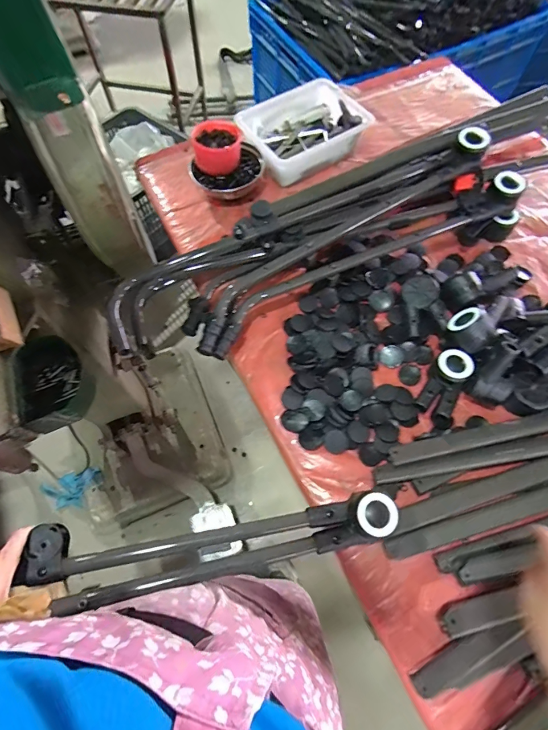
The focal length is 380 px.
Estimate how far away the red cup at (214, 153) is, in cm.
75.7
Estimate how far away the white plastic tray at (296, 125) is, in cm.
81.5
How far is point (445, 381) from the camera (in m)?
0.555
